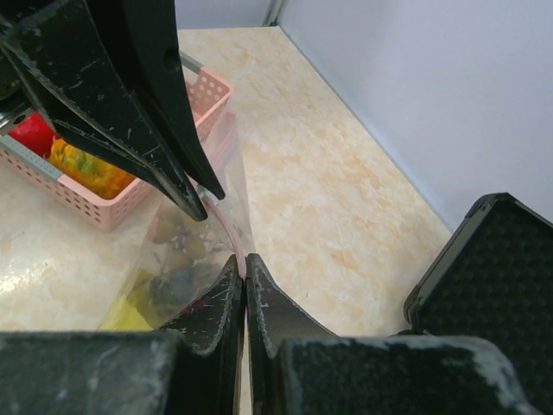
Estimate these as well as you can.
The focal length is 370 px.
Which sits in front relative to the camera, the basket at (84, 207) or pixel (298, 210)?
the basket at (84, 207)
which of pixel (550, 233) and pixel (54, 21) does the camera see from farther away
pixel (550, 233)
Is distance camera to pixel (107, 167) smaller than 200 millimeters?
no
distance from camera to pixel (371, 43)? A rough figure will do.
roughly 758 millimeters
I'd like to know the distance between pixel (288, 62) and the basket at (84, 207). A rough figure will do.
roughly 568 millimeters
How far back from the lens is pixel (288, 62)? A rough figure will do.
roughly 825 millimeters
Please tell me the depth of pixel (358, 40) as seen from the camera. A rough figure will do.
roughly 781 millimeters
